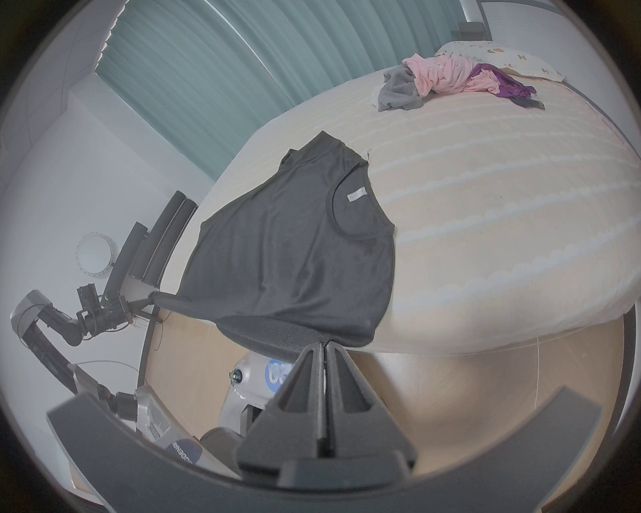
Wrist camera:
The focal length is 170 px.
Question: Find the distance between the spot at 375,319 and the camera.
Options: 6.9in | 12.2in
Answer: 6.9in

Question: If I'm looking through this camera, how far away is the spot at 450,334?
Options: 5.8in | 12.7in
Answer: 5.8in

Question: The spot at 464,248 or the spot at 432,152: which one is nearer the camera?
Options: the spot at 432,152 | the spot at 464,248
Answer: the spot at 464,248

